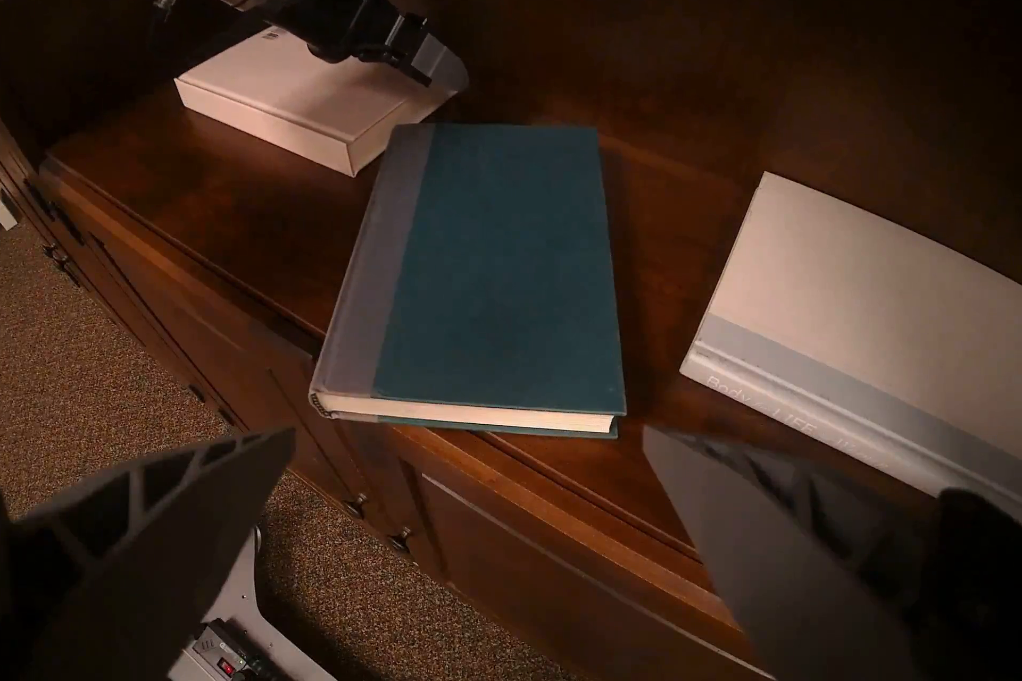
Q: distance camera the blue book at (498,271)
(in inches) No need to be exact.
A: 12 in
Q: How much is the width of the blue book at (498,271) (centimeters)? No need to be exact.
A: 16 cm
